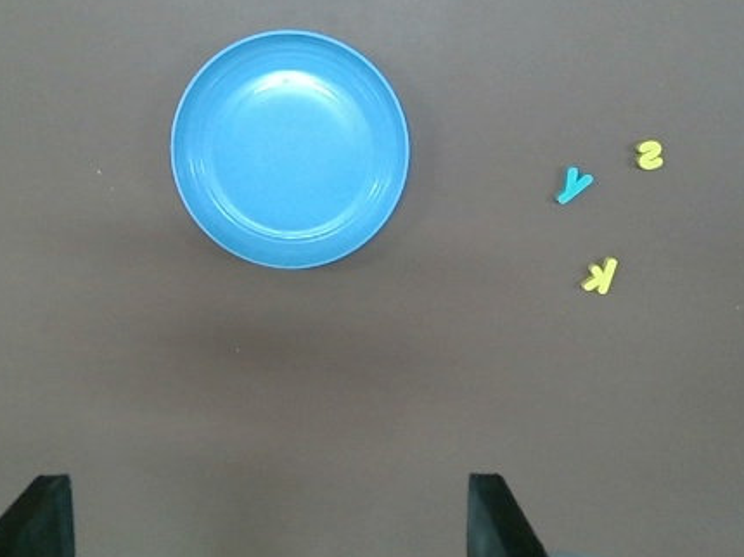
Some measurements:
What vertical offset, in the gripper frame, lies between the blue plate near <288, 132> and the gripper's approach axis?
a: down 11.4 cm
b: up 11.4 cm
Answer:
b
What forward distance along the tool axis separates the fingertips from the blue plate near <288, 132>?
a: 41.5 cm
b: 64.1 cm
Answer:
a
